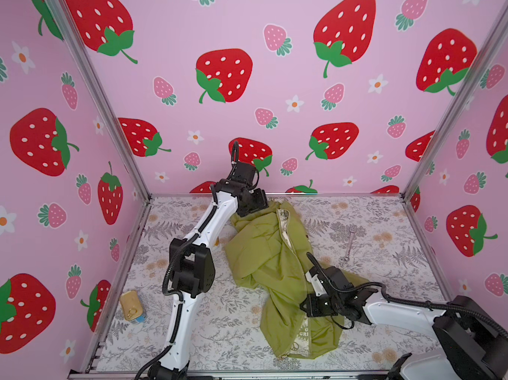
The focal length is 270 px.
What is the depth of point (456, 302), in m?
0.489
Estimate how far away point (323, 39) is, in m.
0.804
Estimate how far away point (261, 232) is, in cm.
99.3
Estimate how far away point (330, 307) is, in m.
0.768
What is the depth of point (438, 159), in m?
1.080
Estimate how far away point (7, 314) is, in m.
0.598
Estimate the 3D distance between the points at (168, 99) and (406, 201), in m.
1.089
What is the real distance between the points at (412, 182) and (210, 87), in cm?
92.9
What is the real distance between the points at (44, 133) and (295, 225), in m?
0.779
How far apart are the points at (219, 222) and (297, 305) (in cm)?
40.9
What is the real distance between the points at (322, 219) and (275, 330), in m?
0.519
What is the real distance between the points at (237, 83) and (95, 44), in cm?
42.6
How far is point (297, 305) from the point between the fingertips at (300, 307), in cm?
1.4
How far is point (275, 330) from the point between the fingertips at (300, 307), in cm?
11.3
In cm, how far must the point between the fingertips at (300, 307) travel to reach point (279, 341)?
12.9
